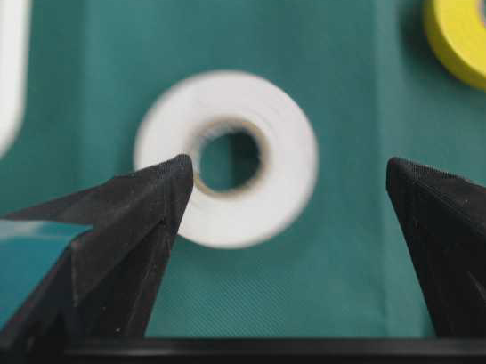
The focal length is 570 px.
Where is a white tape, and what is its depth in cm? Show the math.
Pixel: (210, 103)
Edge pixels: (181, 83), (280, 231)
Size in the image = sqrt((280 - 181)^2 + (231 - 83)^2) = 178 px
Real size: about 7.7 cm
Depth = focal length * real size / size in the image = 570 * 7.7 / 178 = 24.7 cm
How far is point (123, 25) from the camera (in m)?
0.269
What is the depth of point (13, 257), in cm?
9.3
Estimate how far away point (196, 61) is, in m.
0.268
